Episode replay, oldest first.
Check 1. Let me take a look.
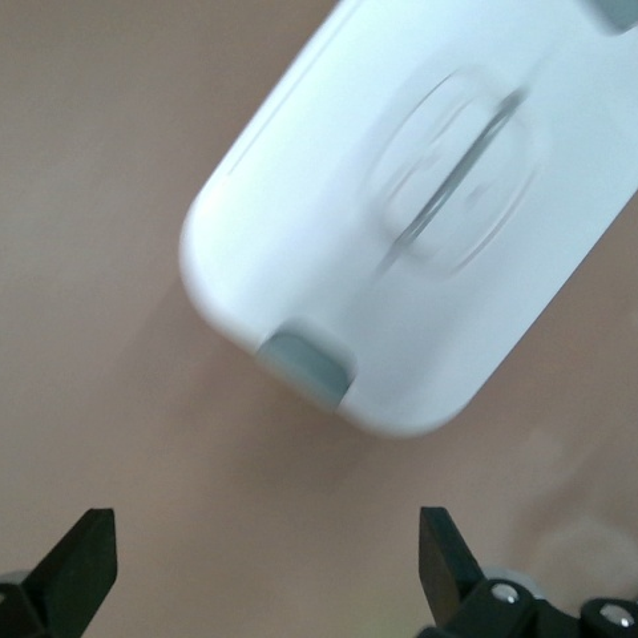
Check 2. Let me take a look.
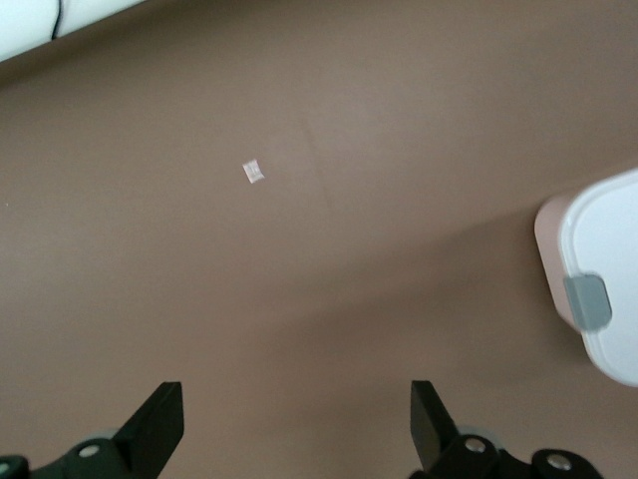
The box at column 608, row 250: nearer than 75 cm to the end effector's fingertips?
Yes
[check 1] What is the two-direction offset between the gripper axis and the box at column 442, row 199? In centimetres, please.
10.5 cm to the right and 12.9 cm up
